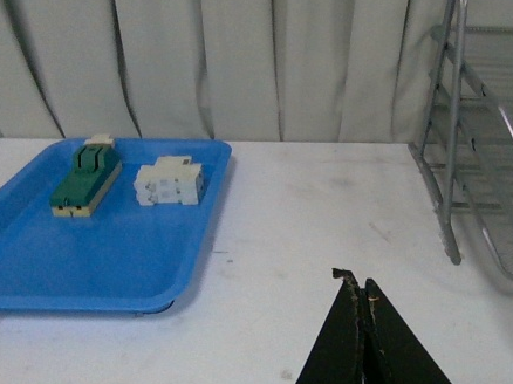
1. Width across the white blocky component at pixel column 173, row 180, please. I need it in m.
0.083m
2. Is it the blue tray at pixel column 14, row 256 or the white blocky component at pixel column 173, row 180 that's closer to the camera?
the blue tray
